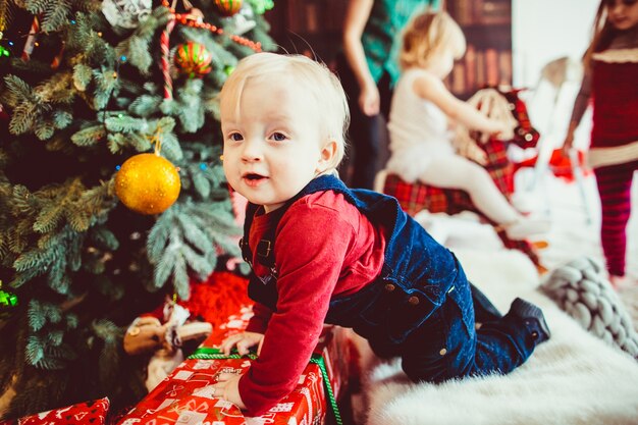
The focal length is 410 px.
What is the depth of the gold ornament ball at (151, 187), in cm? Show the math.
Edge pixels: (113, 183), (181, 183)
Real size ≈ 14.0 cm
Size in pixels = 181 − 113 = 68 px
Depth = focal length × real size / size in pixels = 410 × 14.0 / 68 = 84.4 cm
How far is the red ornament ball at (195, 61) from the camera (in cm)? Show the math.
Edge pixels: (173, 59), (211, 59)
Real size ≈ 8.9 cm
Size in pixels = 211 − 173 = 38 px
Depth = focal length × real size / size in pixels = 410 × 8.9 / 38 = 96.0 cm
